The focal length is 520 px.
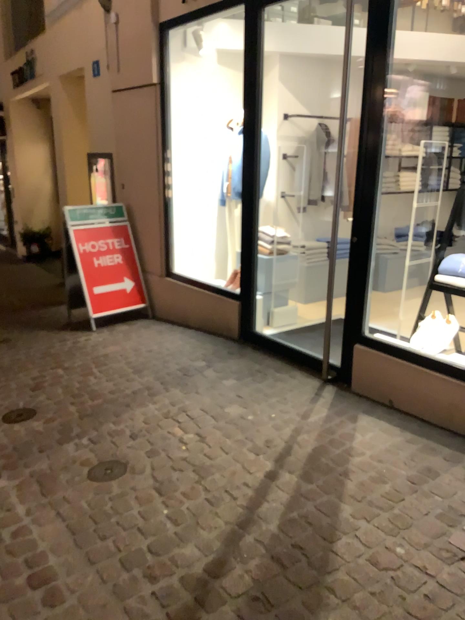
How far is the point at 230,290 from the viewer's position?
14.4 ft

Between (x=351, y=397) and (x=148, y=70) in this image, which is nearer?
(x=351, y=397)

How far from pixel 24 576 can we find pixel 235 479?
952 millimetres

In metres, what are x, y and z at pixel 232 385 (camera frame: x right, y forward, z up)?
(0.01, 3.47, -0.55)

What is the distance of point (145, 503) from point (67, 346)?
7.94 feet

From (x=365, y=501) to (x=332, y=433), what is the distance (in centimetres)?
59

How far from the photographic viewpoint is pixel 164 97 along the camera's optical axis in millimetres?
4609

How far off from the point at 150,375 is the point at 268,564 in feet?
6.53

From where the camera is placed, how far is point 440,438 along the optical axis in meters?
2.71

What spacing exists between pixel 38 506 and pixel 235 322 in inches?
90.7

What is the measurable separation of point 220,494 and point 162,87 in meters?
3.63

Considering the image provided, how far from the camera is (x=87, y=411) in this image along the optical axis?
3.16 m

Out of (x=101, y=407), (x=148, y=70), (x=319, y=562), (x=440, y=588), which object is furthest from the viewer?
(x=148, y=70)

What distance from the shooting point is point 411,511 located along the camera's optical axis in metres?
2.15

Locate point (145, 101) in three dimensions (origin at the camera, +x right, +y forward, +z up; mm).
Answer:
(-805, 4852, 1882)

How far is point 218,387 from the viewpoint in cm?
344

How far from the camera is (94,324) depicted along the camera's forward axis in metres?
5.00

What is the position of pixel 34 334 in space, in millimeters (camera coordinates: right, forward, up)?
(-1826, 4801, -287)

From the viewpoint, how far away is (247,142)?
148 inches

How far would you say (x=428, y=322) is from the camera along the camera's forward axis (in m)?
3.21

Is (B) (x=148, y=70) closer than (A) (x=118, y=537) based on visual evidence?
No

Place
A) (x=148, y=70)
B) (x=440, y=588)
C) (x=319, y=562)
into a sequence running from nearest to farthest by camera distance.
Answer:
(x=440, y=588) → (x=319, y=562) → (x=148, y=70)

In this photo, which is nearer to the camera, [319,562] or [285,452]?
[319,562]
